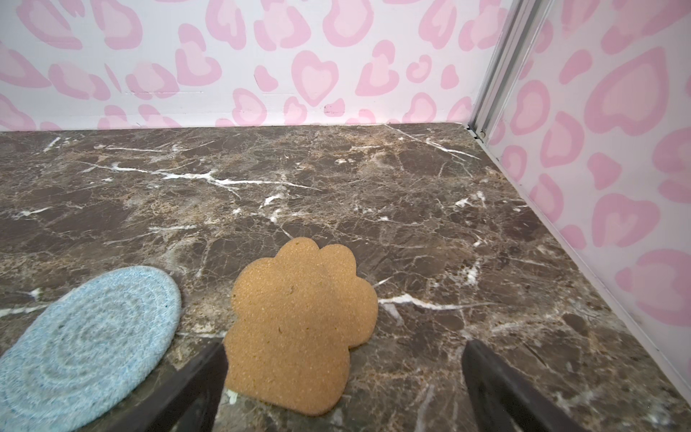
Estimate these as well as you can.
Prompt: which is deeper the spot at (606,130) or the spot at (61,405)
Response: spot at (606,130)

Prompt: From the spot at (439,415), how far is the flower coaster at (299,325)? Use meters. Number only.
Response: 0.103

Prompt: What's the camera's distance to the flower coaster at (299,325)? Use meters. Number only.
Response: 0.177

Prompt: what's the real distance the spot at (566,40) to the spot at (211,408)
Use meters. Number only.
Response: 0.471

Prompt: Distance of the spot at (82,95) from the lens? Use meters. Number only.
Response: 0.380

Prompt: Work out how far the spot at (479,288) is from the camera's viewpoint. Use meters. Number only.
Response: 0.207

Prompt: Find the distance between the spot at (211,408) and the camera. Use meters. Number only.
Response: 0.084

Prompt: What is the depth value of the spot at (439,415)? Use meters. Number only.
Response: 0.150

